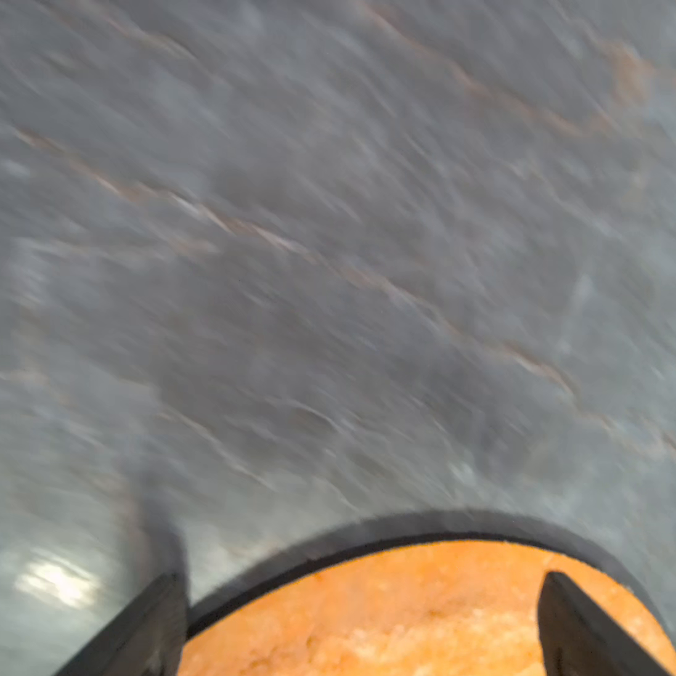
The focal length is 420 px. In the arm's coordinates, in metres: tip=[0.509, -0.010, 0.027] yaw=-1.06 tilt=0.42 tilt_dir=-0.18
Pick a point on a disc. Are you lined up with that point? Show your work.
Disc: at (395, 654)
Spot straight below the gripper: (343, 586)
Gap right in the picture: about 0.014 m
Gap up in the picture: about -0.020 m
Picture right, in the arm's axes = (cos(yaw), sin(yaw)) = (cos(-1.06), sin(-1.06)) = (0.489, -0.872)
Picture up, in the arm's axes = (-sin(yaw), cos(yaw)) = (0.872, 0.489)
Move = gap right * picture right + gap up * picture up = 0.014 * (0.489, -0.872) + (-0.020) * (0.872, 0.489) = (-0.011, -0.022) m
New position = tip + move = (0.509, -0.010) + (-0.011, -0.022) = (0.498, -0.032) m
Length of the move = sqrt((-0.011)^2 + (-0.022)^2) = 0.025 m
Lined up (within 0.02 m)? 0.025 >= 0.02, so no
